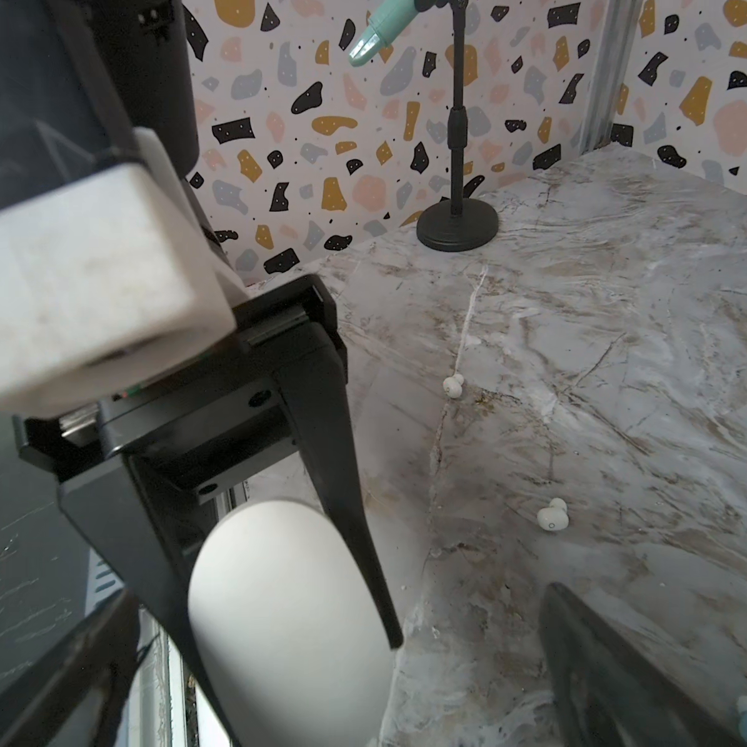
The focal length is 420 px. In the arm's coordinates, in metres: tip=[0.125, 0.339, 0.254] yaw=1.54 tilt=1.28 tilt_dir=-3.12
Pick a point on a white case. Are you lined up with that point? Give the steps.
White case: at (281, 601)
Going straight down, the gripper lands at: (344, 614)
Offset right in the image ≈ -0.014 m
Offset up in the image ≈ 0.002 m
Image right, in the arm's axes = (cos(yaw), sin(yaw)) = (cos(1.54), sin(1.54)) = (0.031, 1.000)
Image up, in the arm's axes = (-sin(yaw), cos(yaw)) = (-1.000, 0.031)
Move = offset right · image right + offset up · image up = -0.014 · (0.031, 1.000) + 0.002 · (-1.000, 0.031) = (-0.002, -0.014) m
Target = tip + move = (0.125, 0.339) + (-0.002, -0.014) = (0.123, 0.325) m
Length of the move = √((-0.002)² + (-0.014)²) = 0.014 m
Lined up (within 0.02 m)? 0.014 < 0.02, so yes
